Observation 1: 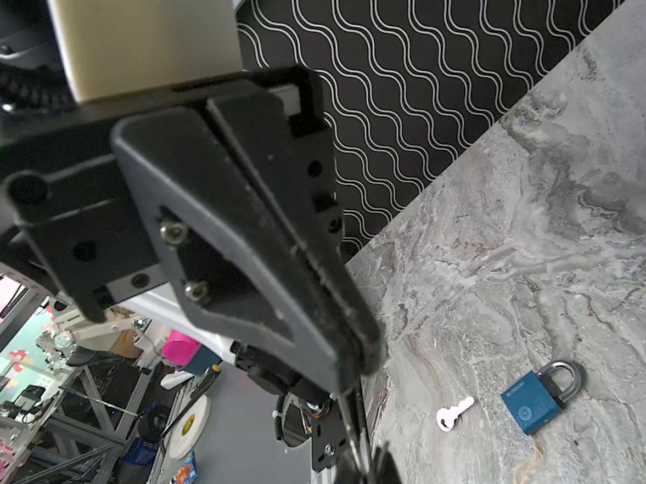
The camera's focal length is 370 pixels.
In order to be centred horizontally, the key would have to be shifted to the left.
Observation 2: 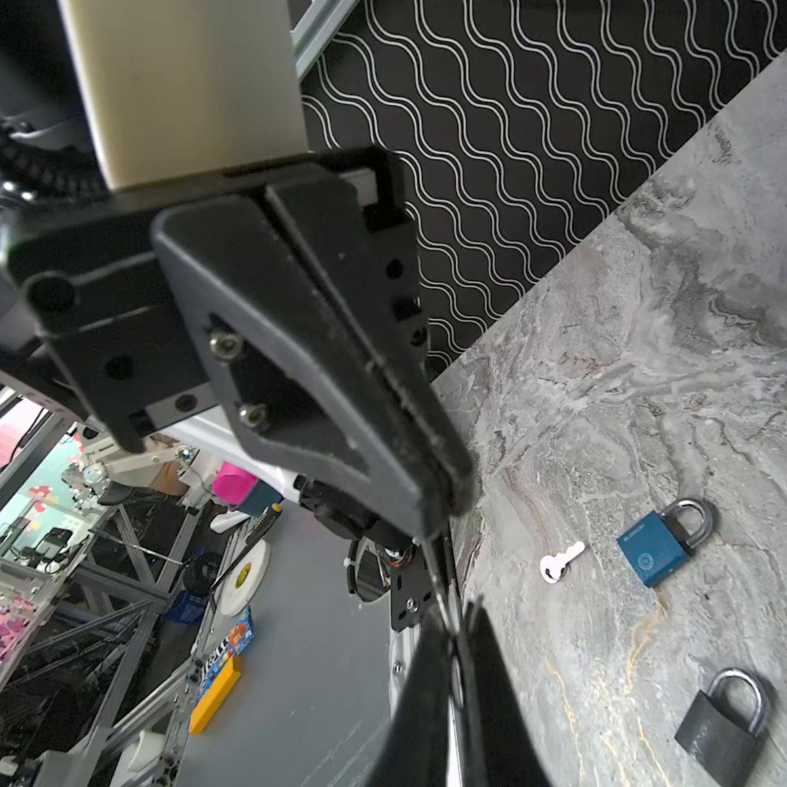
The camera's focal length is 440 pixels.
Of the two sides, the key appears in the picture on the right.
